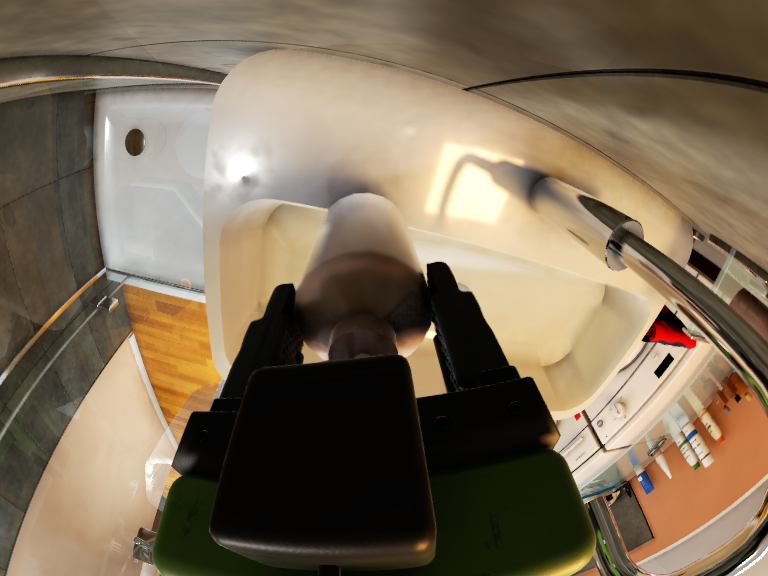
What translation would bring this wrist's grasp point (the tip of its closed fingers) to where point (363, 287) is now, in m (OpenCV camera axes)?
(0.003, -0.004, -0.035)

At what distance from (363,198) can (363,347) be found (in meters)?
0.113

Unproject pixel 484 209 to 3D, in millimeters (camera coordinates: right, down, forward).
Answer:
(88, -69, 257)

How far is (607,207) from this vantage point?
0.552 feet

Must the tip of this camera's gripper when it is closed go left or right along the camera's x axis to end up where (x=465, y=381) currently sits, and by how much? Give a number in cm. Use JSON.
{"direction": "right", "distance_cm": 3.5}

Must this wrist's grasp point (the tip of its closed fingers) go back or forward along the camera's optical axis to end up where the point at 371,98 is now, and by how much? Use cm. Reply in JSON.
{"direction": "forward", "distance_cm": 4.7}

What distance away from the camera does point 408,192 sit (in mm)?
247

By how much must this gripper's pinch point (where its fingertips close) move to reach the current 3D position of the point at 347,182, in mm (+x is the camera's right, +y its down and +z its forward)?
(-19, -89, 81)

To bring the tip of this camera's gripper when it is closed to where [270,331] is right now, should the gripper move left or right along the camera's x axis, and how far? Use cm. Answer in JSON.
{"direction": "left", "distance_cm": 3.5}

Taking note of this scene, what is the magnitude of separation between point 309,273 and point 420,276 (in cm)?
4.8

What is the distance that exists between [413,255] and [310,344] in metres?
0.066

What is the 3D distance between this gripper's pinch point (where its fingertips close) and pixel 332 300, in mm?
35

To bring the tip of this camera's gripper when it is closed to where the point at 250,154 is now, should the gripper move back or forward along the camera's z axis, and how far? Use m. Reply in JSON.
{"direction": "forward", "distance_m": 0.062}

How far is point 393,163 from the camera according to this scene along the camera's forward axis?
0.765 feet

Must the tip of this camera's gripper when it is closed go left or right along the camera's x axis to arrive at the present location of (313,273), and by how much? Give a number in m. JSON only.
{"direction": "left", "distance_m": 0.019}

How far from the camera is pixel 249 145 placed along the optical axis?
8.50 inches

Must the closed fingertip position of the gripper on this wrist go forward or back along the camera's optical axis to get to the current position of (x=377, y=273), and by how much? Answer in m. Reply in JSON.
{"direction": "back", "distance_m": 0.034}

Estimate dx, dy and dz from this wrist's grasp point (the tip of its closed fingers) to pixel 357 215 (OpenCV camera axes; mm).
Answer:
(-4, -44, 10)

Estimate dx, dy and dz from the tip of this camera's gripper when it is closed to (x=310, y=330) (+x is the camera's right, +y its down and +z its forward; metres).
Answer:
(-0.022, 0.015, -0.024)

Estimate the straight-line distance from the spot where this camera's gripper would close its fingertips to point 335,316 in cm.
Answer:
3.6
